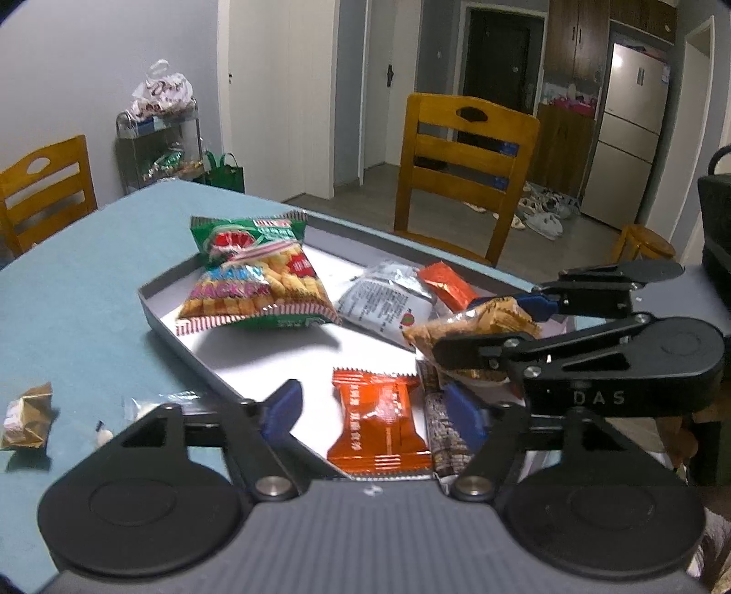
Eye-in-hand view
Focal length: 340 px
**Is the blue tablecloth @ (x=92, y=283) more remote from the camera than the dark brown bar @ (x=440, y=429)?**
yes

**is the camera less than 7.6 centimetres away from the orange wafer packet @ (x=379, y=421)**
no

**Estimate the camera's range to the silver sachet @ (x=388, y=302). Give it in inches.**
9.9 inches

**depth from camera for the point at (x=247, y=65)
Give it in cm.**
147.1 centimetres

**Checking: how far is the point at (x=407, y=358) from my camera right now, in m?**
0.241 metres

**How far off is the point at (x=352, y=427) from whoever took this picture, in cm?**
17.3 centimetres

